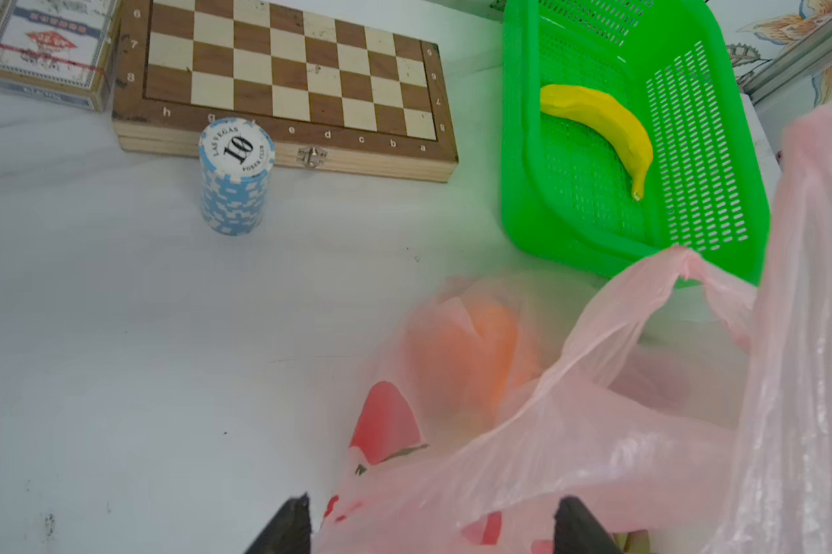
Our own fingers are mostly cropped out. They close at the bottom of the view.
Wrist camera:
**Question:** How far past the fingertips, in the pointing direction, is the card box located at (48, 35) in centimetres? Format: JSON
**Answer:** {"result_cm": 25.3}

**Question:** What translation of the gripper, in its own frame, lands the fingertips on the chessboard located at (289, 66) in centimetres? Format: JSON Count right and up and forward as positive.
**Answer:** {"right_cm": -10.4, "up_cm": 7.2, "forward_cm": 30.0}

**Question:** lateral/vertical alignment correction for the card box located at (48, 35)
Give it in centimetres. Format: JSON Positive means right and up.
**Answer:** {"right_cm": -24.0, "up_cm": 9.1}

